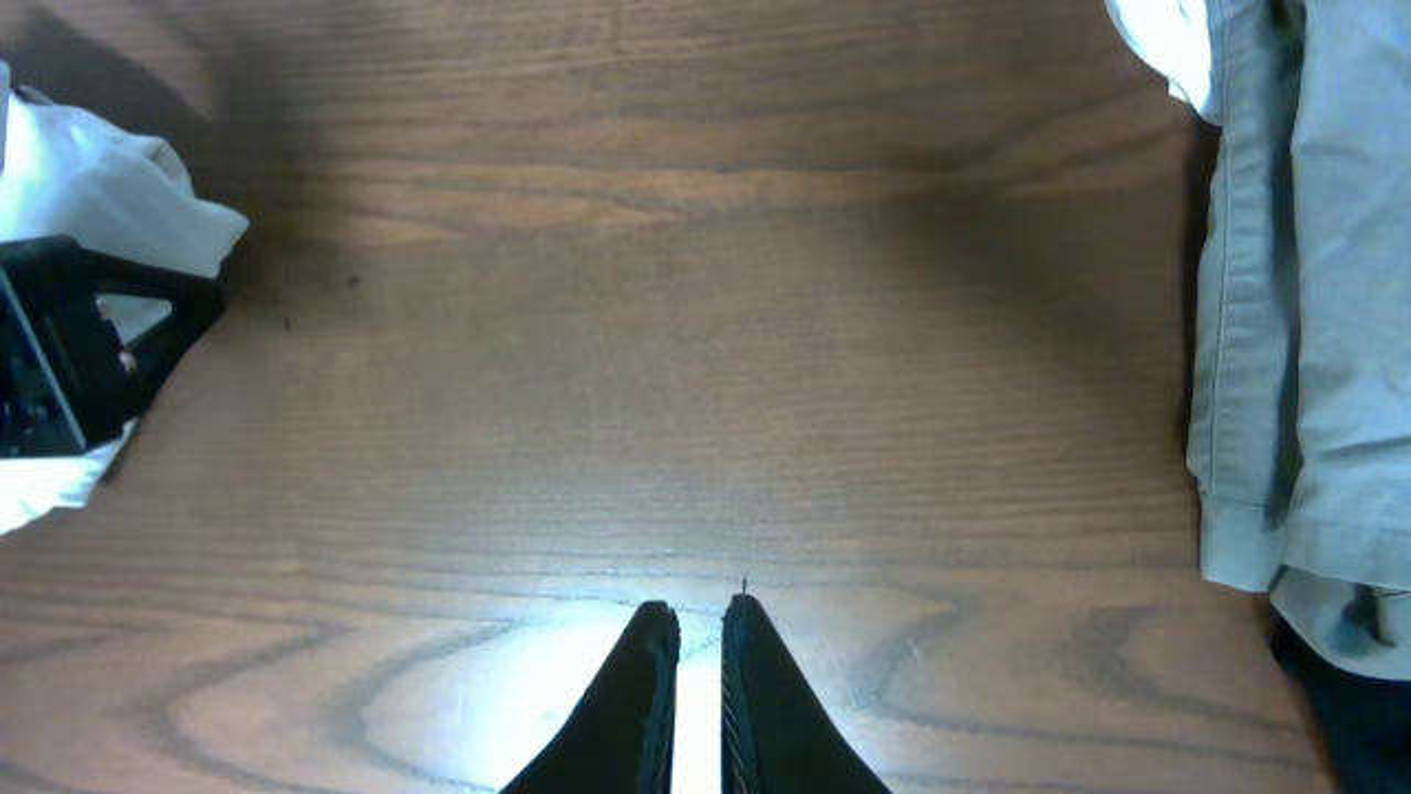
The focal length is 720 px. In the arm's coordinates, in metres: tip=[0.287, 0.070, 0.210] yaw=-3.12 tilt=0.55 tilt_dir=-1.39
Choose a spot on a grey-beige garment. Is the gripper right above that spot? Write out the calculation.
Grey-beige garment: pixel (1301, 420)
Where the gripper would land: (749, 531)
Gap right in the picture ≈ 0.201 m
Gap up in the picture ≈ 0.045 m
Picture right, in the arm's axes = (cos(yaw), sin(yaw)) = (cos(-3.12), sin(-3.12)) = (-1.000, -0.022)
Picture up, in the arm's axes = (-sin(yaw), cos(yaw)) = (0.022, -1.000)
Move = gap right * picture right + gap up * picture up = 0.201 * (-1.000, -0.022) + 0.045 * (0.022, -1.000) = (-0.200, -0.049) m
Goal = tip + move = (0.287, 0.070) + (-0.200, -0.049) = (0.087, 0.021) m
Distance to move = sqrt((-0.200)^2 + (-0.049)^2) = 0.206 m
Lined up (within 0.02 m)? 0.206 >= 0.02, so no
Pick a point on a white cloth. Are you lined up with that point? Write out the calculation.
White cloth: pixel (95, 179)
Where the gripper would land: (749, 531)
Gap right in the picture ≈ -0.237 m
Gap up in the picture ≈ 0.131 m
Picture right, in the arm's axes = (cos(yaw), sin(yaw)) = (cos(-3.12), sin(-3.12)) = (-1.000, -0.022)
Picture up, in the arm's axes = (-sin(yaw), cos(yaw)) = (0.022, -1.000)
Move = gap right * picture right + gap up * picture up = -0.237 * (-1.000, -0.022) + 0.131 * (0.022, -1.000) = (0.240, -0.126) m
Goal = tip + move = (0.287, 0.070) + (0.240, -0.126) = (0.527, -0.056) m
Distance to move = sqrt(0.240^2 + (-0.126)^2) = 0.271 m
Lined up (within 0.02 m)? 0.271 >= 0.02, so no
